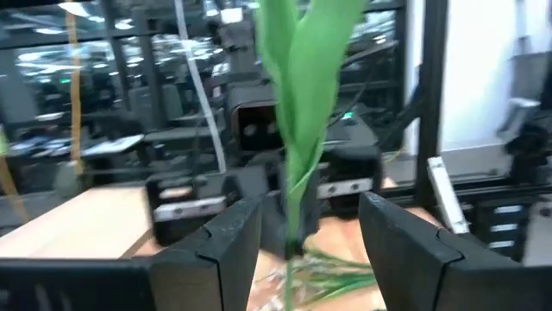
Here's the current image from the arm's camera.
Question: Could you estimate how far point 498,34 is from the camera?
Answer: 280.7 centimeters

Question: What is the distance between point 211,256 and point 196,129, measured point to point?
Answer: 95.6 centimeters

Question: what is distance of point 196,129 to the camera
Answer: 96.9 centimeters

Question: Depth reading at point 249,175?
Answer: 20.4 centimeters

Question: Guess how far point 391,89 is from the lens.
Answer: 335.6 centimeters

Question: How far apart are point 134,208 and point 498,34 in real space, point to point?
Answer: 367.8 centimeters

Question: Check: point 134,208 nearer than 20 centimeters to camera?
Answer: no

